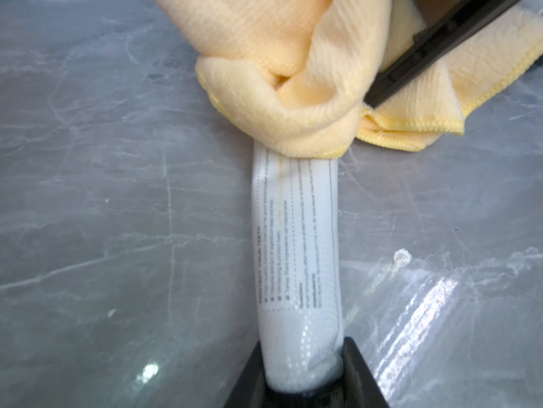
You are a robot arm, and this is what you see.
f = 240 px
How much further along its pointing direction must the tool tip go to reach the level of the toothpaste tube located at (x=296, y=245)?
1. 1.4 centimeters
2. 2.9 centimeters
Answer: 1
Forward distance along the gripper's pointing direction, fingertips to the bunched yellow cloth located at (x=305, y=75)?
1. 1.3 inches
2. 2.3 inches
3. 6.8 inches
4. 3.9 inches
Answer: 1
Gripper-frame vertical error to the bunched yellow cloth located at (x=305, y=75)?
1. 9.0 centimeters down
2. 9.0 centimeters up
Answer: 2
